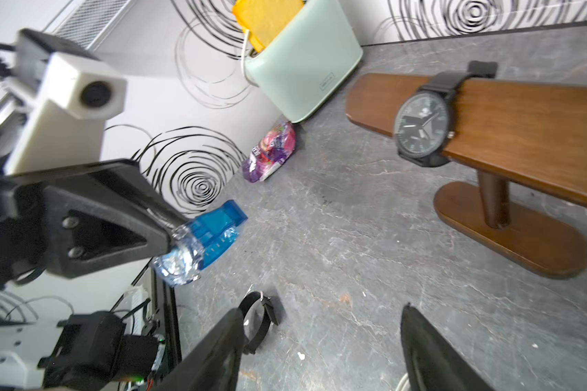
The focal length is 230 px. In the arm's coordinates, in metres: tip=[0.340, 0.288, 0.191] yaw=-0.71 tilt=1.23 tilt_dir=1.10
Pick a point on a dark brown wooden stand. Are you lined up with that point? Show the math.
Dark brown wooden stand: at (569, 141)
Going straight down, the gripper lands at: (434, 359)
Offset right in the image ≈ 0.113 m
Offset up in the image ≈ 0.059 m
Image right, in the arm's axes = (cos(yaw), sin(yaw)) = (cos(-0.71), sin(-0.71)) = (0.758, -0.652)
Image up, in the arm's axes = (-sin(yaw), cos(yaw)) = (0.652, 0.758)
Move = offset right · image right + offset up · image up = 0.113 · (0.758, -0.652) + 0.059 · (0.652, 0.758) = (0.124, -0.029) m
New position = tip + move = (0.340, 0.288) + (0.124, -0.029) = (0.464, 0.259) m
Length of the move = √(0.124² + (-0.029)²) = 0.127 m
Lined up (within 0.02 m)? 0.127 ≥ 0.02, so no
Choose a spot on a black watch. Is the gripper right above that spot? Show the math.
Black watch: at (425, 115)
Going straight down, the gripper lands at: (434, 359)
Offset right in the image ≈ 0.064 m, ignoring height (the point only appears left of the landing spot because of the viewpoint)
Offset up in the image ≈ 0.106 m
Image right, in the arm's axes = (cos(yaw), sin(yaw)) = (cos(-0.71), sin(-0.71)) = (0.758, -0.652)
Image up, in the arm's axes = (-sin(yaw), cos(yaw)) = (0.652, 0.758)
Move = offset right · image right + offset up · image up = 0.064 · (0.758, -0.652) + 0.106 · (0.652, 0.758) = (0.118, 0.039) m
New position = tip + move = (0.340, 0.288) + (0.118, 0.039) = (0.458, 0.327) m
Length of the move = √(0.118² + 0.039²) = 0.124 m
Lined up (within 0.02 m)? 0.124 ≥ 0.02, so no
